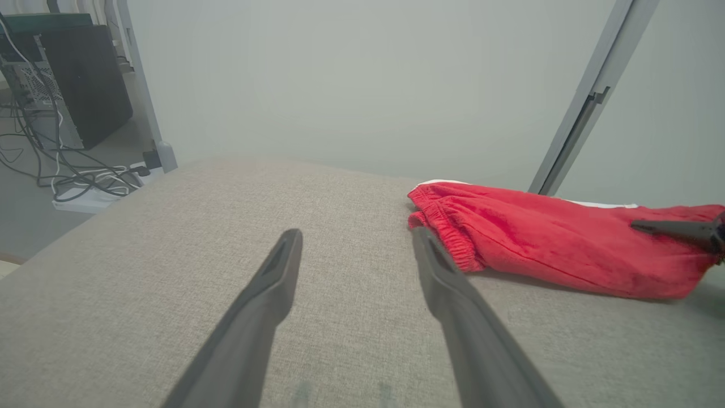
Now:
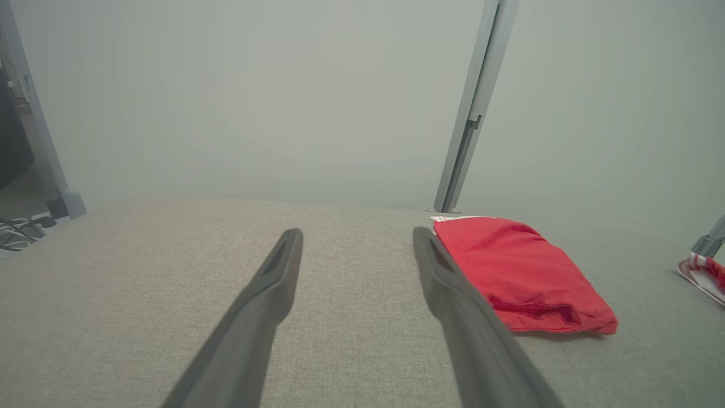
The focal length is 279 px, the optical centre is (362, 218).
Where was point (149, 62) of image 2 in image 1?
[241, 14]
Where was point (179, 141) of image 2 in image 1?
[264, 100]
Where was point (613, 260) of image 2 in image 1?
out of view
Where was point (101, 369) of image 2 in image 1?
[197, 342]
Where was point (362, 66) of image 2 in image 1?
[470, 20]
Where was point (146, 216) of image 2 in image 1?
[237, 175]
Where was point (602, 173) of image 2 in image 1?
out of view
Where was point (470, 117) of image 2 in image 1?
[594, 89]
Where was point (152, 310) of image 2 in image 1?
[248, 281]
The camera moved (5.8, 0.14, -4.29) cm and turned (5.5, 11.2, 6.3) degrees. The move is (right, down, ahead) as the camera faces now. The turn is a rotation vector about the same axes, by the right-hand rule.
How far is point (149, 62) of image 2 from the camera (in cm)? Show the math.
Same point in image 1: (241, 14)
Lens distortion: too large to triangulate
Depth by eye ≈ 57.0 cm
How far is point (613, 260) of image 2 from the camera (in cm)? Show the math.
Same point in image 1: out of view, so can't triangulate
Depth by eye ≈ 39.2 cm
